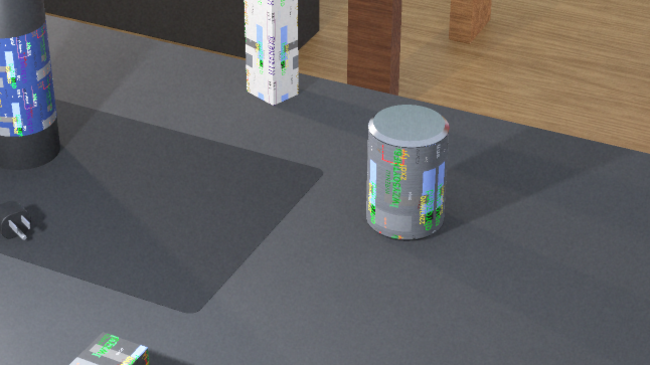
What distance separates the charger at pixel x=11, y=219 from the camera?
1.31 m
What distance separates the spot at pixel x=82, y=354 from the camera?
1.12 m
What distance separates the box at pixel x=271, y=11 from the camera?
1.47 m
